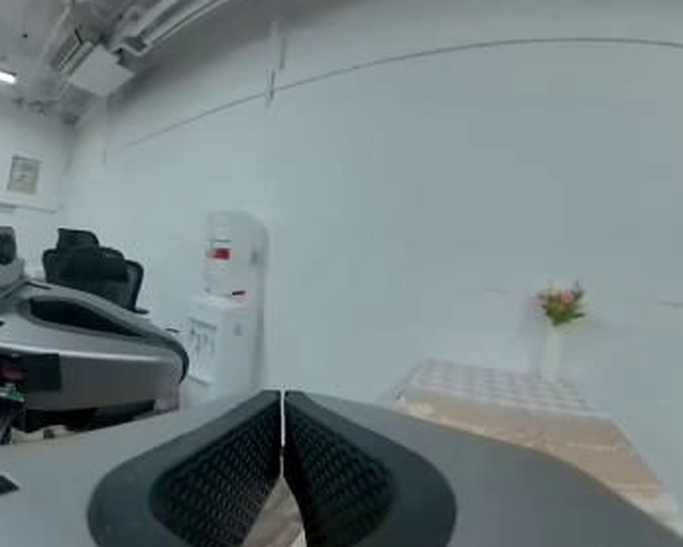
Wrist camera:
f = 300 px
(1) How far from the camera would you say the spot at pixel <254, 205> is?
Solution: 1.59 meters
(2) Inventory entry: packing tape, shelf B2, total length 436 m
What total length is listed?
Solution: 436 m
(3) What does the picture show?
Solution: A wide-angle view past dark gripper fingers shows a white-walled room with a water dispenser, black chairs, and a vase of flowers by a covered table.
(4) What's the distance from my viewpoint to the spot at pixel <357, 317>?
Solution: 1.34 meters
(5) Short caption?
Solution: Gripper view of a white-walled room
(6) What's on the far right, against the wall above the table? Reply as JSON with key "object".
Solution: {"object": "vase of flowers"}
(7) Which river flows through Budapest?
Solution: The Danube flows through Budapest.
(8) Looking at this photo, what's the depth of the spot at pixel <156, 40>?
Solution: 1.57 meters
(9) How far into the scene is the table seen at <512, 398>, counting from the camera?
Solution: 0.83 meters
